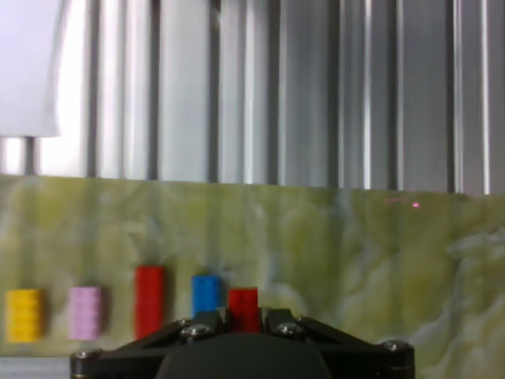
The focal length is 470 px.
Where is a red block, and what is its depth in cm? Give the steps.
Location: (149, 274)
Edges: (136, 302), (163, 302)
Apparent size = 163 - 136 = 27 px
True size ≈ 1.6 cm
Distance from the camera = focal length × true size / apparent size = 470 × 1.6 / 27 = 27.9 cm
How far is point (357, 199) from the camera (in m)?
0.307
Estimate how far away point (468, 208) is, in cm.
30.9
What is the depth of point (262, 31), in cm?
31.3
